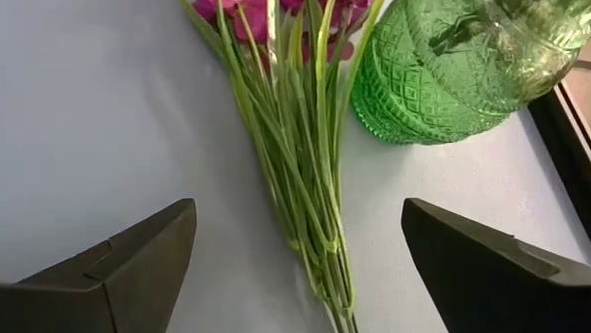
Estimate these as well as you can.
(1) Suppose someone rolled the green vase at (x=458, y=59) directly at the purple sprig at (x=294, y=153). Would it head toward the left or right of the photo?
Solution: left
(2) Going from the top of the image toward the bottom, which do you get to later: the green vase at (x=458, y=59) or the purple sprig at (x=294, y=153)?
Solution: the purple sprig
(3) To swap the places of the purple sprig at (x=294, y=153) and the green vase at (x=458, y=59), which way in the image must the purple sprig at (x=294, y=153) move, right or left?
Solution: right
